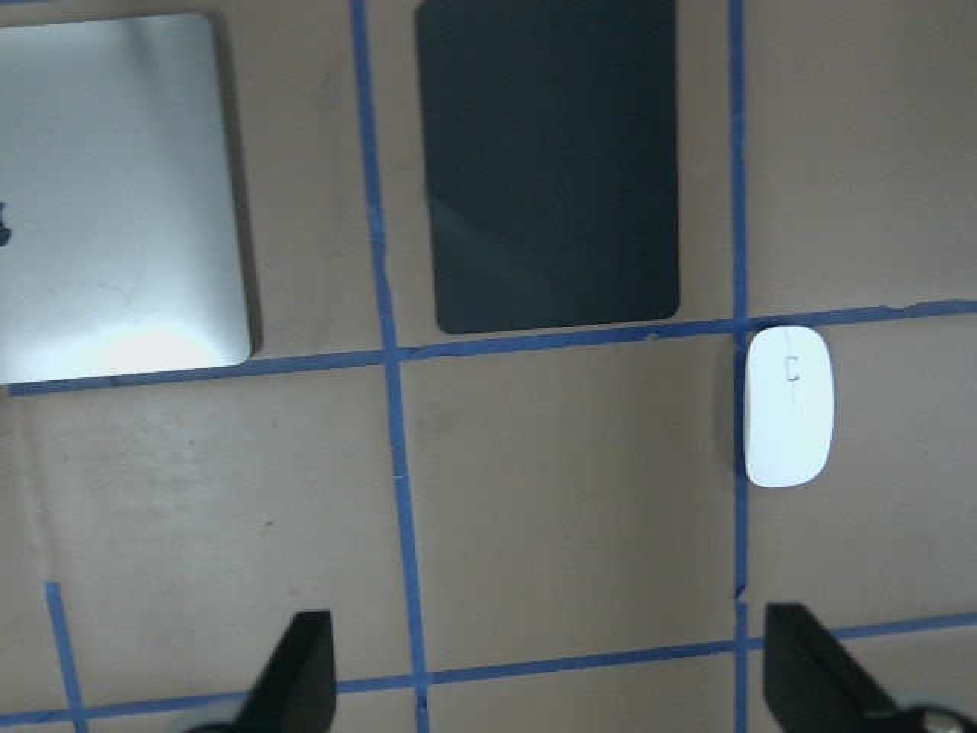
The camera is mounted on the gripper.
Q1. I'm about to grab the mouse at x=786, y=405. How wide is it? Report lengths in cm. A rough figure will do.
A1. 6 cm.

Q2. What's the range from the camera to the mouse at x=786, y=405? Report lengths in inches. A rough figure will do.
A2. 19 in.

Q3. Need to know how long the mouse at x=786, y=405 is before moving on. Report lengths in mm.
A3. 114 mm.

